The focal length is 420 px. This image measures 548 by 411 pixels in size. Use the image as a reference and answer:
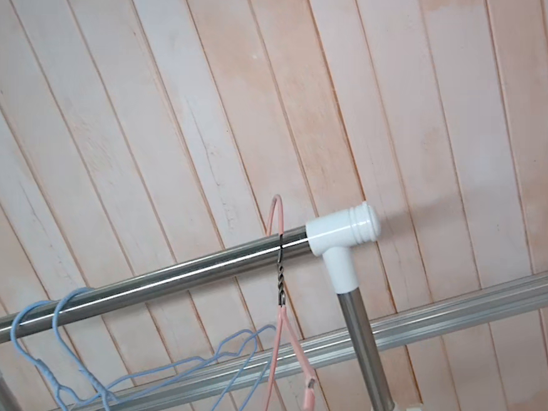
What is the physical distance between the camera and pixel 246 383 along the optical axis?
62.4 centimetres

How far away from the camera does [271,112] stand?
54.6 centimetres

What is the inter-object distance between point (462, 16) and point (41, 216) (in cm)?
61.0

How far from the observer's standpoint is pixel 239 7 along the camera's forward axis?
52.7 cm

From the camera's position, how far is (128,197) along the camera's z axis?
610 mm

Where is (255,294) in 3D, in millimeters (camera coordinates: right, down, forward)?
(-25, 123, 612)

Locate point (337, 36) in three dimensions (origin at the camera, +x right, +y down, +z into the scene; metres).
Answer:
(0.077, -0.185, 0.510)

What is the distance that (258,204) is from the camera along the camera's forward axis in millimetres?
575

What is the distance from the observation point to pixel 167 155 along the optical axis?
0.59 metres

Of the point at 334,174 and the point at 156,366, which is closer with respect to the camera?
the point at 334,174

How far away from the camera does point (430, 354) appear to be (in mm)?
570

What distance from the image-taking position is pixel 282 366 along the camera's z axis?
0.61 meters

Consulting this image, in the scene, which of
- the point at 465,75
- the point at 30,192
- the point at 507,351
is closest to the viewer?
the point at 465,75

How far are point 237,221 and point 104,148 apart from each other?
199 millimetres

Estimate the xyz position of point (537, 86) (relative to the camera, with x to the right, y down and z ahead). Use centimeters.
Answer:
(30.7, -12.8, 47.2)

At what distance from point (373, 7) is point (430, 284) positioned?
332 mm

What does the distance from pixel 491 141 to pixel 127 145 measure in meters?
0.47

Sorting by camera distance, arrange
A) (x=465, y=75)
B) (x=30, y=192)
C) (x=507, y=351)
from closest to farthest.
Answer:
1. (x=465, y=75)
2. (x=507, y=351)
3. (x=30, y=192)

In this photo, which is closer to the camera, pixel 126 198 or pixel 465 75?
pixel 465 75

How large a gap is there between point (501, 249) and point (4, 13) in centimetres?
69.2

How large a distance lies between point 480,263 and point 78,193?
55.9 cm

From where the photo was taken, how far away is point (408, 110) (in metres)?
0.51

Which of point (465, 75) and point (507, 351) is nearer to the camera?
point (465, 75)
